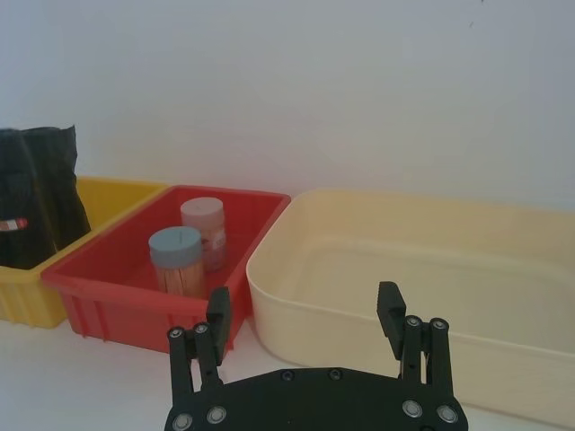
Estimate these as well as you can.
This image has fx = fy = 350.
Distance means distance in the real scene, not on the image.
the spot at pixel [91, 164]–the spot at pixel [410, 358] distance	621 mm
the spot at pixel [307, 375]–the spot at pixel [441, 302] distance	301 mm
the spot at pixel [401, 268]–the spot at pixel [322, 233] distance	113 mm
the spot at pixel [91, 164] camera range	599 mm
